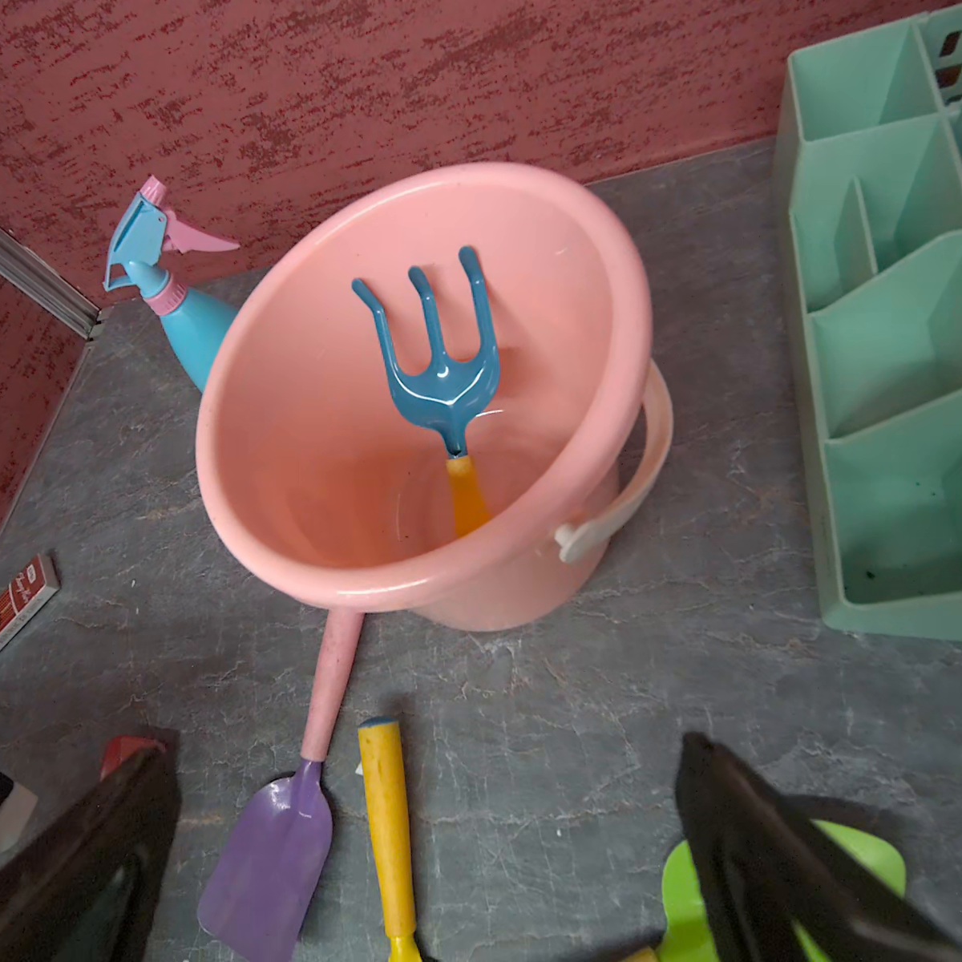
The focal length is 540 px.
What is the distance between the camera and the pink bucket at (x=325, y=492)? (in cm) 33.0 centimeters
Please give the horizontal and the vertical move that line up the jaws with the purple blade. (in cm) left by 10.2 centimeters; down by 27.8 centimeters
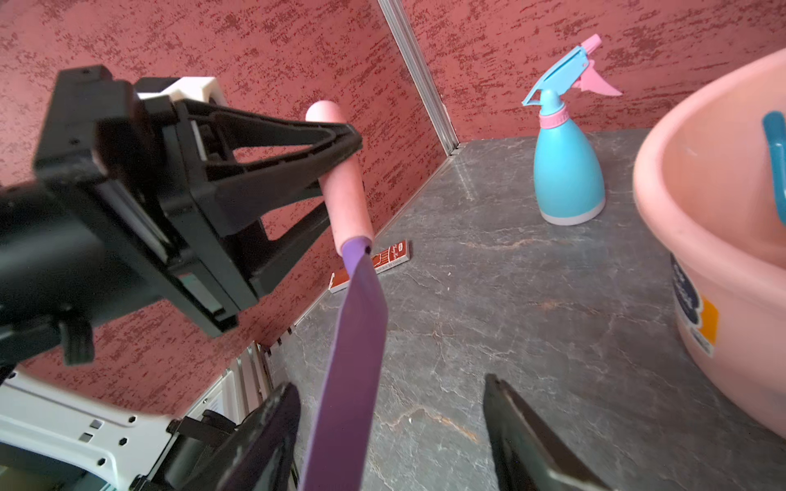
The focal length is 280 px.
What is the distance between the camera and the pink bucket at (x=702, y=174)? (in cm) 19.6 centimeters
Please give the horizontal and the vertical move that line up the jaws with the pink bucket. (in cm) right by 22.3 centimeters; up by 3.9 centimeters
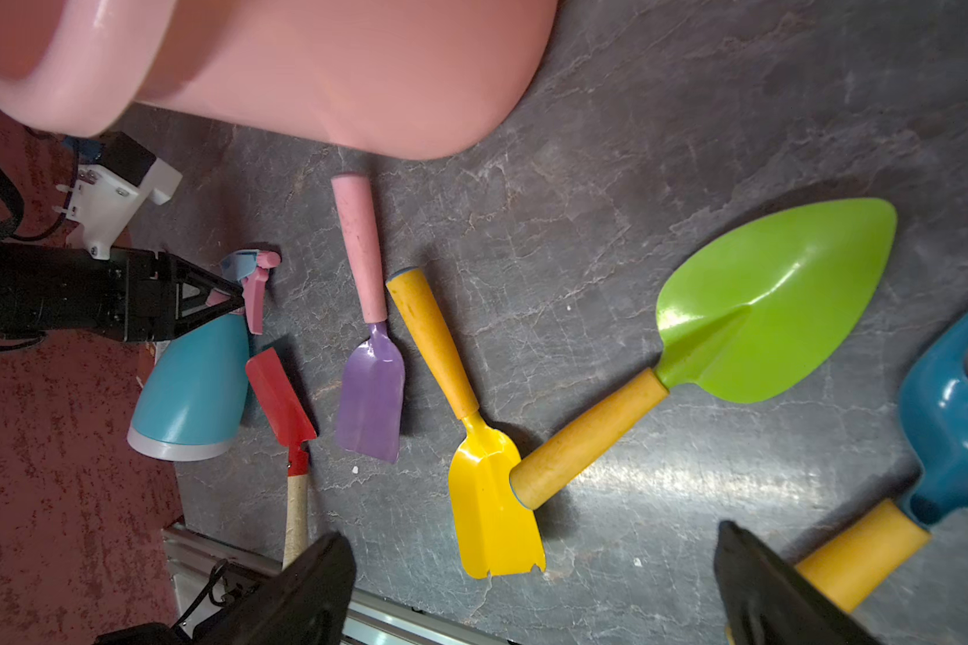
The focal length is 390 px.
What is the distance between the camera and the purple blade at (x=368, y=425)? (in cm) 32.0 centimeters
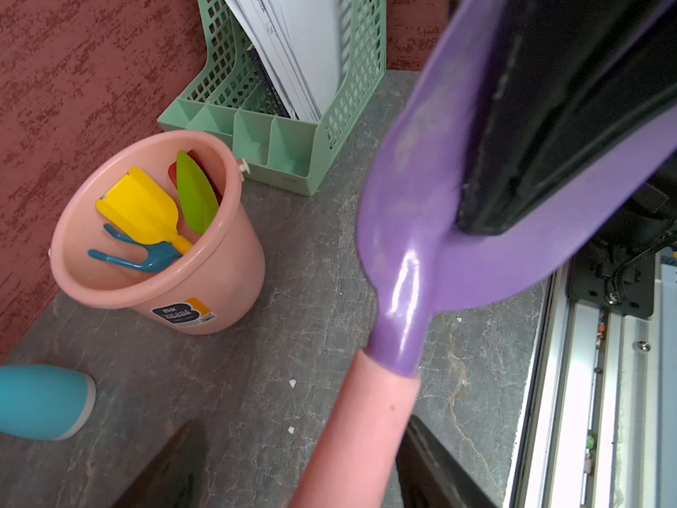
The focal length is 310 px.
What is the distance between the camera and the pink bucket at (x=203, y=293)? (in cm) 33.1 centimeters
